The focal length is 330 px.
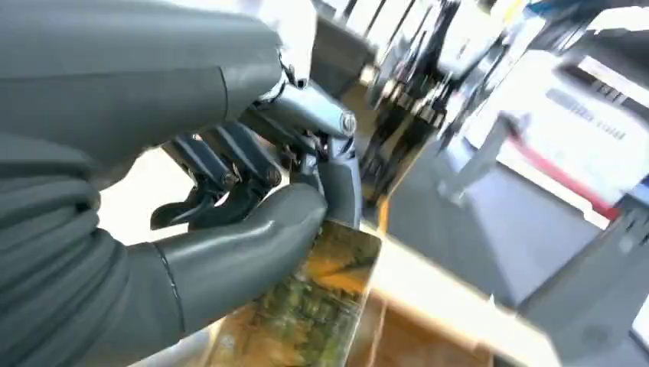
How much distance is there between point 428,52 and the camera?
6.689 ft

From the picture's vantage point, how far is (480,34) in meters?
1.894

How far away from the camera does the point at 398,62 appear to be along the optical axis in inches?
82.77

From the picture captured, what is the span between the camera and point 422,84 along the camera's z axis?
7.116ft

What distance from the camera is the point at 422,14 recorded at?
193.9 centimetres

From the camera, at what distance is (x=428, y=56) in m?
2.049

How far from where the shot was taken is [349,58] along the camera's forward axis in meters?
0.897
